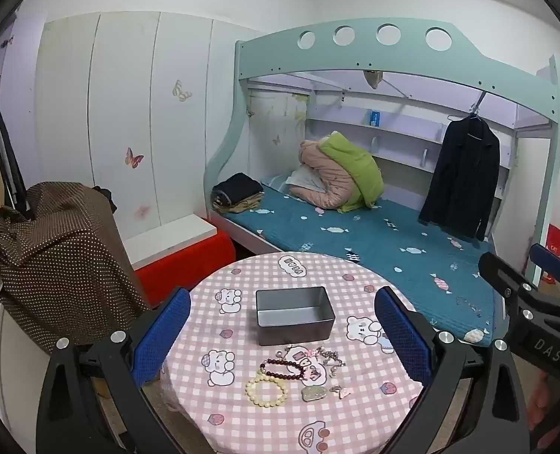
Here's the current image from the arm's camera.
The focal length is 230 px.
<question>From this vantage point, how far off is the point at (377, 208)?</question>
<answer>Roughly 170.1 cm.</answer>
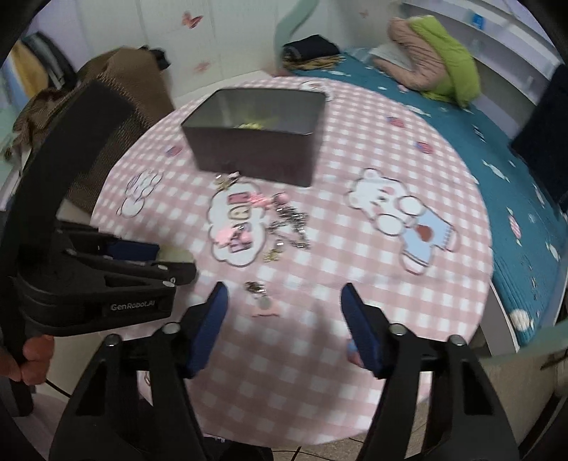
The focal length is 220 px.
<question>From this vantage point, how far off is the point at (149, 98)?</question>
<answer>Roughly 60.5 cm.</answer>
